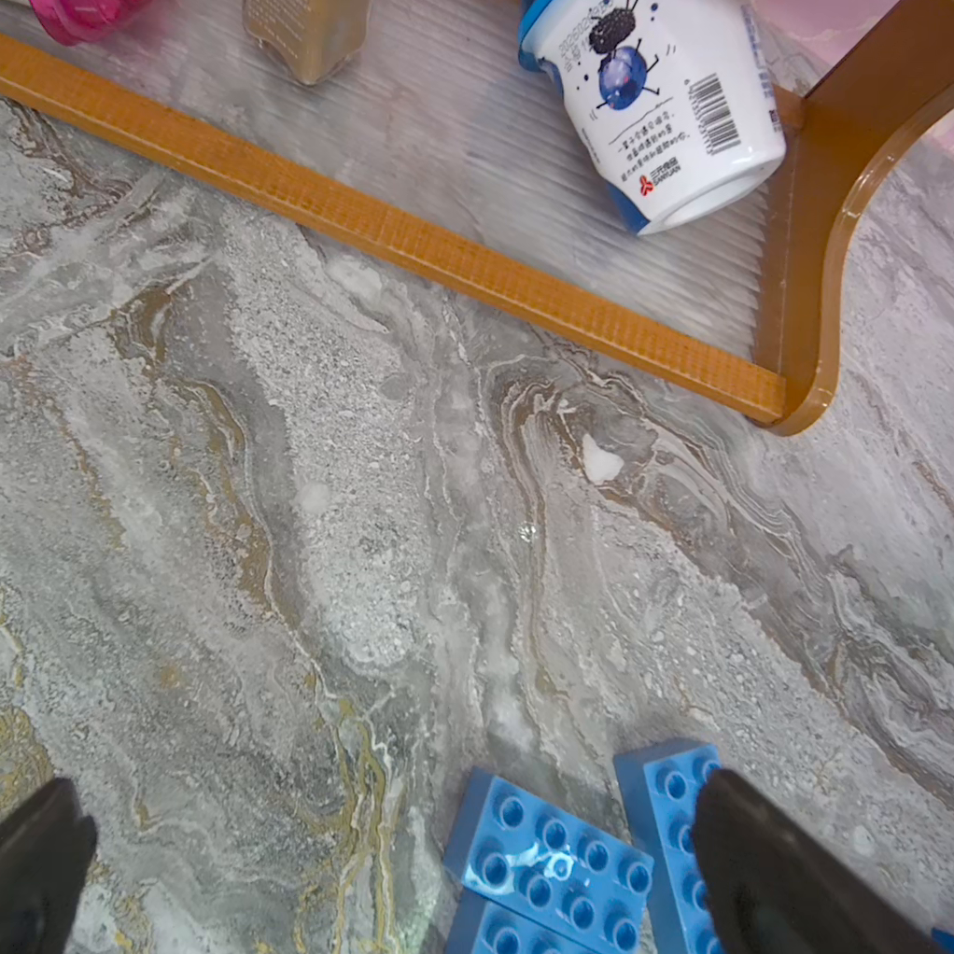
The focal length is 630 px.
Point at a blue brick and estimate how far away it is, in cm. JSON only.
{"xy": [522, 855], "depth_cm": 20.2}
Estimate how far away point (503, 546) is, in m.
0.252
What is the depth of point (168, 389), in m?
0.235
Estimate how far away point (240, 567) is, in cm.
22.4
